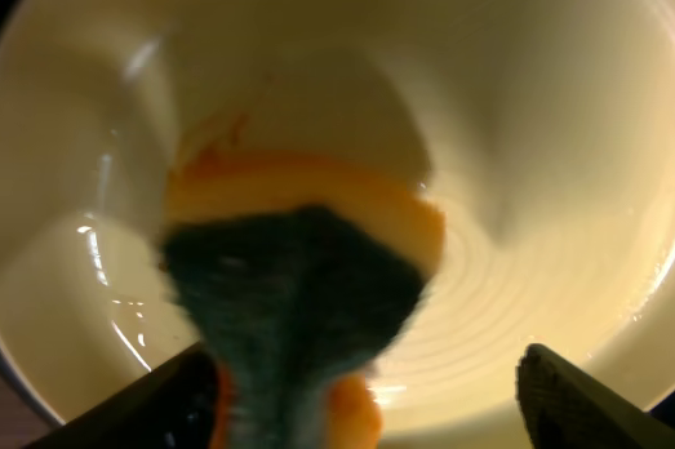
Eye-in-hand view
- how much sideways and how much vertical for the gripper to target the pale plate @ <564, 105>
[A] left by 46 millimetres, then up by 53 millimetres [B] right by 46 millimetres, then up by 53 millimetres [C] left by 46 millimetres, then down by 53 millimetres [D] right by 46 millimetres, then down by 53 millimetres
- B
